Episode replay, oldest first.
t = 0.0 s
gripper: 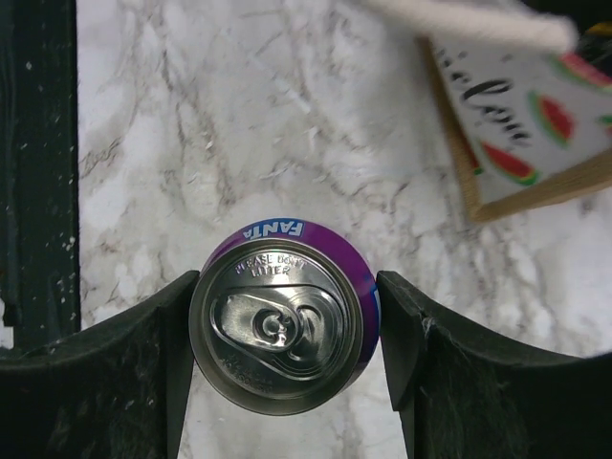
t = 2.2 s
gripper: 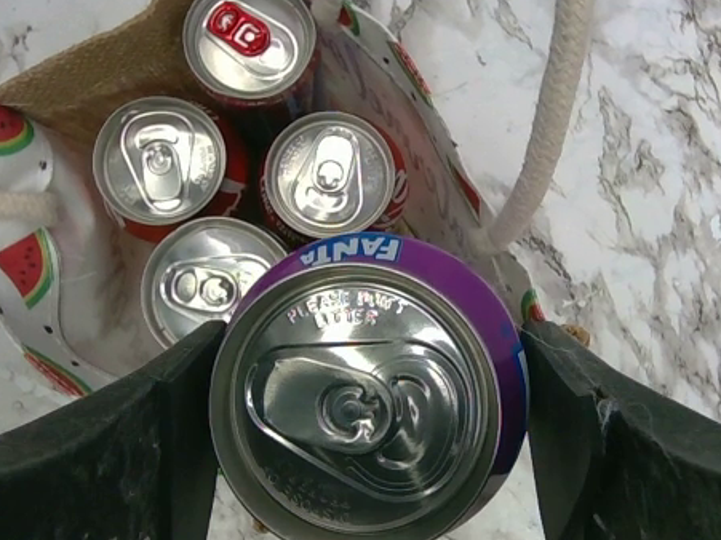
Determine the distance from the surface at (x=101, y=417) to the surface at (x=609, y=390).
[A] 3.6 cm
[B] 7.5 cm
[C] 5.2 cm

B

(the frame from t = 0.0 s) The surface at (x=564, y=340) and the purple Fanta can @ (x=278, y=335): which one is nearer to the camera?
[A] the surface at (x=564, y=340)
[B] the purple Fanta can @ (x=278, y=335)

B

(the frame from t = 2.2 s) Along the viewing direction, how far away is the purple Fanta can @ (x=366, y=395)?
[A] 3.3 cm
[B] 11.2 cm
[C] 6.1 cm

B

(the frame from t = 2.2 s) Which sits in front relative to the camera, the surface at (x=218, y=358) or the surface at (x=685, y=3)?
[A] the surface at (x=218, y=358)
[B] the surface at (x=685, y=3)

A

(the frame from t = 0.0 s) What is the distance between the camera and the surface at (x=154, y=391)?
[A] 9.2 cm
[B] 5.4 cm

A

